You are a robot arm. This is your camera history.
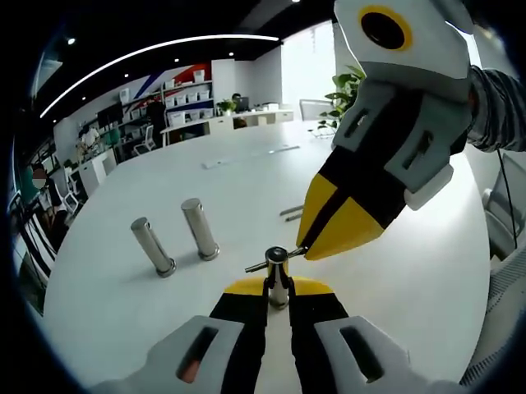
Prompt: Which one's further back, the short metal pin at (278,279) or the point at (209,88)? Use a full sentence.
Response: Seen from the camera, of the short metal pin at (278,279) and the point at (209,88) the further one is the point at (209,88).

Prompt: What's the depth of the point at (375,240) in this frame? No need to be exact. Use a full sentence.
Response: The distance between the lens and the point at (375,240) is 177 millimetres.

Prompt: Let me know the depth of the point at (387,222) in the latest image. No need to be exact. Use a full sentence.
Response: The scene depth at the point at (387,222) in the latest image is 74 millimetres.

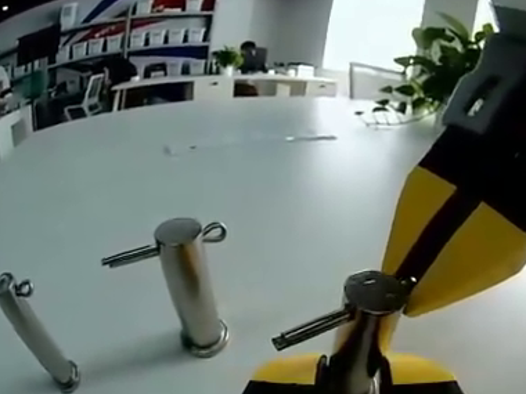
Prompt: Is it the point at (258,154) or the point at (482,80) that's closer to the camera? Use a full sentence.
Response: For the point at (258,154) versus the point at (482,80), closer to the camera is the point at (482,80).

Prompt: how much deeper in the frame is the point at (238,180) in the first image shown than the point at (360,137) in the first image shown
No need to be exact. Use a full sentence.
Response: The point at (238,180) in the first image shown sits deeper in the scene than the point at (360,137) in the first image shown, by 241 millimetres.

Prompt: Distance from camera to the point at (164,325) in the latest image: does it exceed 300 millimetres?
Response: No.

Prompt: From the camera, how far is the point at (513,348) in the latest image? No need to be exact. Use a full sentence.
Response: Seen from the camera, the point at (513,348) in the latest image lies at a depth of 104 millimetres.

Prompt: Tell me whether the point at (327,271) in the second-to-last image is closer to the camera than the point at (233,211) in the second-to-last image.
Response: Yes.

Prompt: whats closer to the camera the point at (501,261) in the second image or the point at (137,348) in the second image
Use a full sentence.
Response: Between the point at (501,261) in the second image and the point at (137,348) in the second image, the lens is nearest to the point at (501,261) in the second image.

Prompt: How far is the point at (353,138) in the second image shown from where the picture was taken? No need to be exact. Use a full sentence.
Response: From where the picture was taken, the point at (353,138) in the second image shown is about 516 millimetres away.

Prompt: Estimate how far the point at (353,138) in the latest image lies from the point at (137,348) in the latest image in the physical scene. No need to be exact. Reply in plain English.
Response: Straight-line distance, the point at (137,348) in the latest image to the point at (353,138) in the latest image: 488 millimetres.

